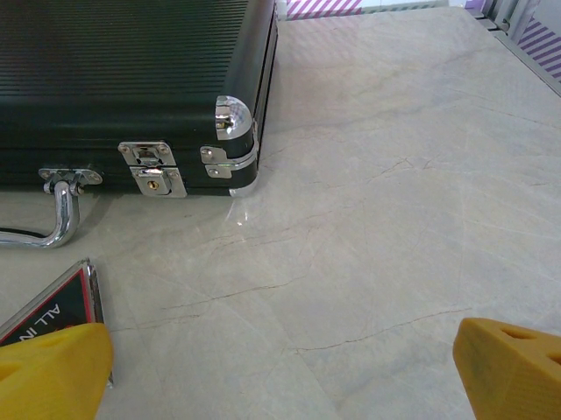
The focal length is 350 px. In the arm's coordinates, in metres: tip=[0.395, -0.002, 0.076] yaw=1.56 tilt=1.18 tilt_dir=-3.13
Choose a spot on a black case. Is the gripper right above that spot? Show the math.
Black case: pixel (143, 94)
Going straight down, the gripper lands at: (287, 399)
Offset right in the picture ~ -0.068 m
Offset up in the picture ~ 0.124 m
Picture right, in the arm's axes = (cos(yaw), sin(yaw)) = (cos(1.56), sin(1.56)) = (0.011, 1.000)
Picture up, in the arm's axes = (-sin(yaw), cos(yaw)) = (-1.000, 0.011)
Move = offset right * picture right + offset up * picture up = -0.068 * (0.011, 1.000) + 0.124 * (-1.000, 0.011) = (-0.125, -0.067) m
Target = tip + move = (0.395, -0.002) + (-0.125, -0.067) = (0.270, -0.069) m
Distance to move = sqrt((-0.125)**2 + (-0.067)**2) = 0.142 m
Lined up (within 0.02 m)? 0.142 >= 0.02, so no
